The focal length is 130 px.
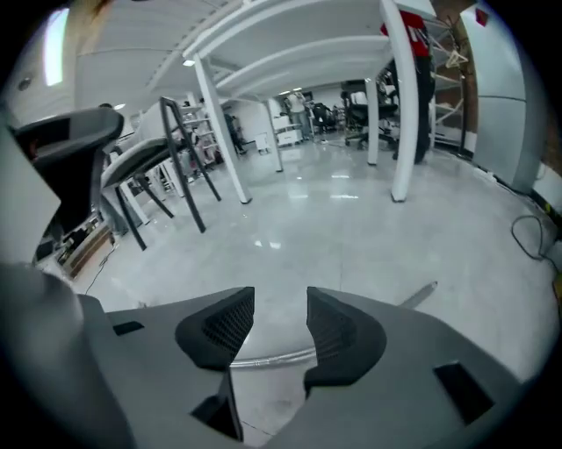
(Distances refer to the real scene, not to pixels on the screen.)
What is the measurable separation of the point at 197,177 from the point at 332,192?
8.681 ft

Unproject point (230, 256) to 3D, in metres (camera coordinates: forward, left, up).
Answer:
(0.399, 0.156, -0.112)

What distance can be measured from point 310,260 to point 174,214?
3.716ft

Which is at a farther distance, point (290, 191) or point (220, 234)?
point (290, 191)

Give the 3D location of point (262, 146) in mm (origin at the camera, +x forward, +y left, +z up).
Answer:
(2801, 400, 1756)

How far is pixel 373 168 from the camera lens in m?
0.699

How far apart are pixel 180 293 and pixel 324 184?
0.754 m

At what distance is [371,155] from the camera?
730 mm

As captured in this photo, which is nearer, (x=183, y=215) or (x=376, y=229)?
(x=376, y=229)

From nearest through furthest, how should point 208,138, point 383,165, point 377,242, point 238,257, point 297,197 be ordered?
point 377,242 < point 238,257 < point 297,197 < point 383,165 < point 208,138

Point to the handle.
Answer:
(272, 358)

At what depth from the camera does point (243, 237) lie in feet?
1.520

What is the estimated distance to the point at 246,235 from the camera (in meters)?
0.467

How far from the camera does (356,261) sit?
28.2 cm

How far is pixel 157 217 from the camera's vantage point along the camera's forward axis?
1027 mm

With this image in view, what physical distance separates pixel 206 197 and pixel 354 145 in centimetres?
183.3

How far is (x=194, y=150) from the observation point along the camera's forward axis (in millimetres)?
587

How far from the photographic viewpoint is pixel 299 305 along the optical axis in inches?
9.40
